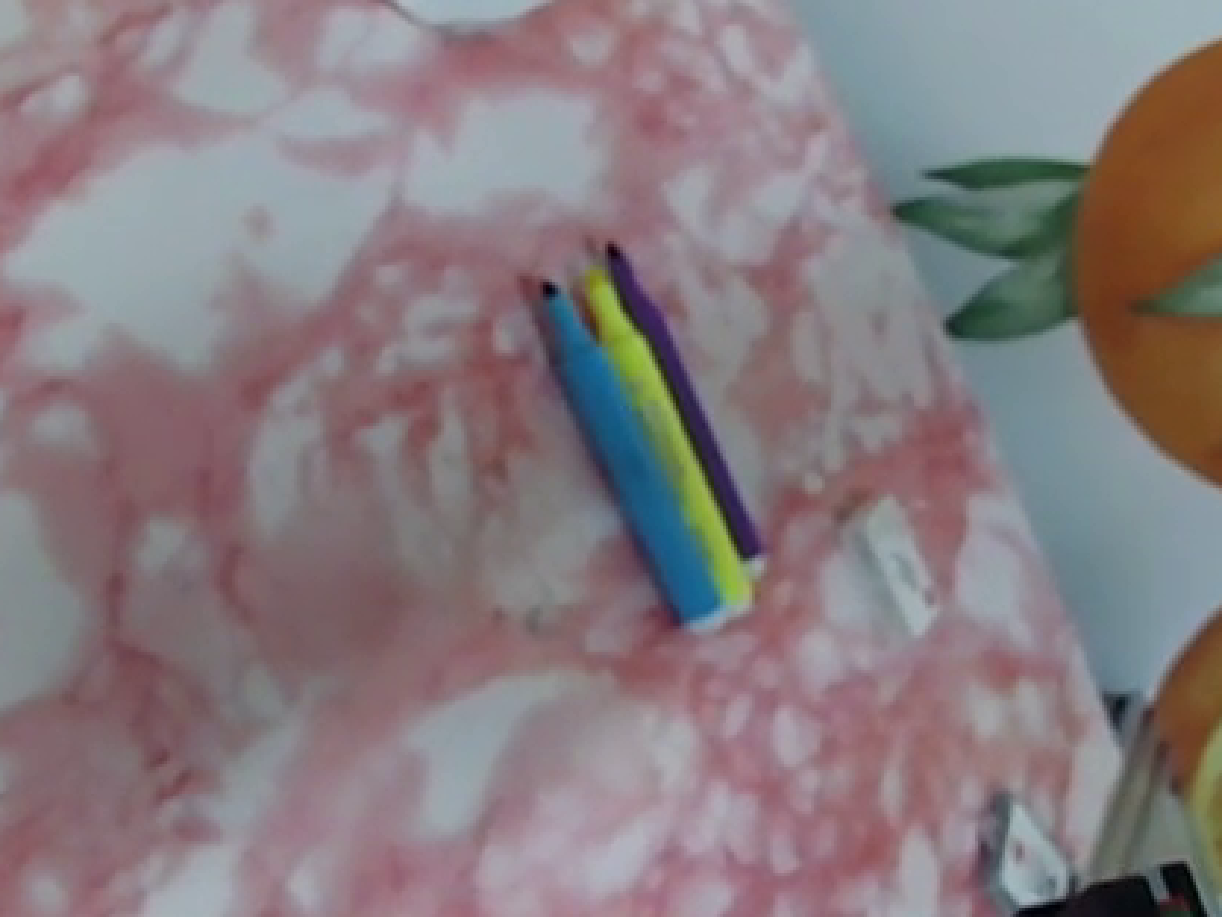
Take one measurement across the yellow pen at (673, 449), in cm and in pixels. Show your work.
Actual span ≈ 12.2 cm
Edges: (590, 270), (746, 606)
Span in pixels = √((746 − 590)² + (606 − 270)²) = 370 px
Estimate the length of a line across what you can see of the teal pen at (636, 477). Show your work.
Actual span ≈ 11.9 cm
Edges: (542, 288), (710, 624)
Span in pixels = √((710 − 542)² + (624 − 288)²) = 376 px
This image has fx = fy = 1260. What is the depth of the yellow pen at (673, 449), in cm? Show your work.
Distance from the camera = focal length × actual span / span in pixels = 1260 × 12.2 / 370 = 41.5 cm
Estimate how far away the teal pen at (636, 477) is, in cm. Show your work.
Distance from the camera = focal length × actual span / span in pixels = 1260 × 11.9 / 376 = 39.9 cm
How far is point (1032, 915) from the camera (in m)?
0.162
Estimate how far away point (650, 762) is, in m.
0.373
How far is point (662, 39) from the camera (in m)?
0.505
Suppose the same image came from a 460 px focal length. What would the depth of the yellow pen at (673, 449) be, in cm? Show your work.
Distance from the camera = focal length × actual span / span in pixels = 460 × 12.2 / 370 = 15.2 cm
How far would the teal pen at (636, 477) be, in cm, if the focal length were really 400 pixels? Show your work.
Distance from the camera = focal length × actual span / span in pixels = 400 × 11.9 / 376 = 12.7 cm
